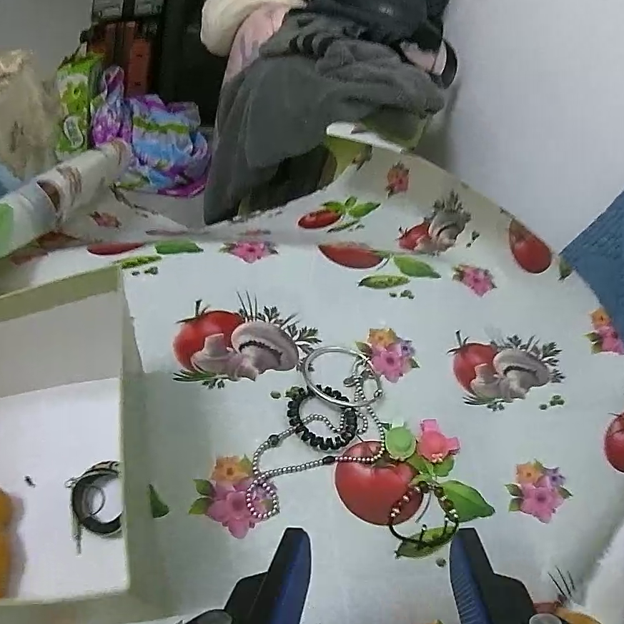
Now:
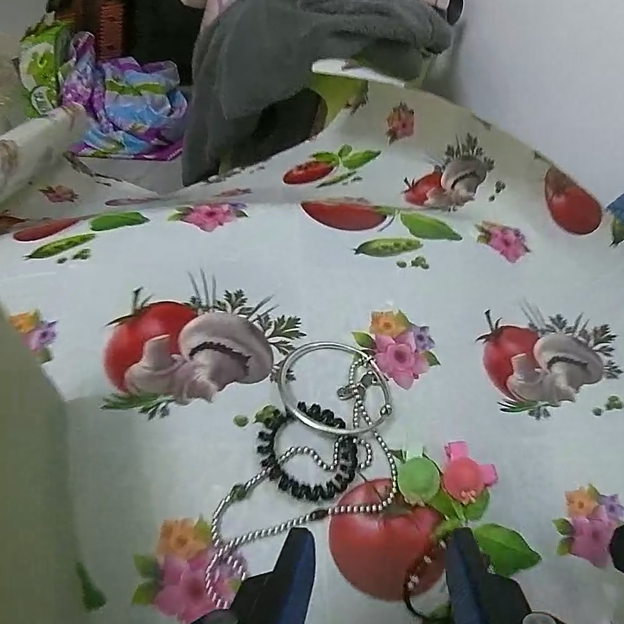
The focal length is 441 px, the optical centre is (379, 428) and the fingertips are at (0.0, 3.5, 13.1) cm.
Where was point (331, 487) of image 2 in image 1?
[338, 441]
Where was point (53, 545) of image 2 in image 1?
[129, 472]
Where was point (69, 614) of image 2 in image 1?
[138, 521]
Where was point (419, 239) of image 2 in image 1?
[408, 276]
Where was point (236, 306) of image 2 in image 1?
[272, 317]
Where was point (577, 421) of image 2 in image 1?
[526, 413]
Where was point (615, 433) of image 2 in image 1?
[557, 423]
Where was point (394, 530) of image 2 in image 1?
[382, 476]
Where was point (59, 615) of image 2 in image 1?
[129, 521]
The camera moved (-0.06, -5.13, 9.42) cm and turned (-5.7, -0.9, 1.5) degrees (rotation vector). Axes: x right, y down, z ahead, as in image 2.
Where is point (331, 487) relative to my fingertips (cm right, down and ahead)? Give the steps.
Match in image 1: (338, 441)
Lens distortion: small
Without the rotation = (338, 441) rotated by (5.7, 0.9, -1.5) degrees = (345, 398)
Disparity in y = 398 - 487 = -89 px
Pixels from centre = 398 - 428 = -30 px
Depth = (focal length · move down - pixels from centre · move ahead) / disparity = (441 · (-5.13) - (-30) · 9.42) / (-89) = (-2262.33 - (-282.6)) / (-89) = -1979.73 / (-89) = 22.2 cm
Right of the camera = (x - centre x) · depth / focal length = (331 - 379) · 22.2 / 441 = -2.4 cm
Down from the camera = (y - centre y) · depth / focal length = (487 - 428) · 22.2 / 441 = 3.0 cm
Offset = (right, down, depth) - fingertips = (-2.4, 3.0, 22.2) - (0.0, 3.5, 13.1) = (-2.4, -0.5, 9.1) cm
Would closing now pinch that exact spot? no
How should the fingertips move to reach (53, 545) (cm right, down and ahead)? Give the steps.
Match in image 1: (129, 472)
Lens distortion: too large to triangulate
Depth by eye ≈ 14.7 cm
Right of the camera ≈ -14.1 cm
Down from the camera ≈ 5.1 cm
Offset = (right, down, depth) - fingertips = (-14.1, 5.1, 14.7) - (0.0, 3.5, 13.1) = (-14.1, 1.6, 1.6) cm
Would closing now pinch that exact spot? no
